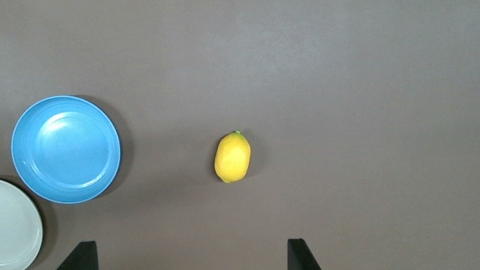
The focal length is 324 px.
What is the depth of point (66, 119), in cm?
58.8
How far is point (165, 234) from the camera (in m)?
0.623
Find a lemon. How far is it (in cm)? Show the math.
Location: (232, 157)
Edges: (228, 182), (237, 130)
Span in the image = sqrt((237 - 228)**2 + (182 - 130)**2) = 53 px
True span ~ 9.0 cm
Depth = focal length * true span / span in the image = 324 * 9.0 / 53 = 55.0 cm
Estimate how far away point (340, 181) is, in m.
0.605
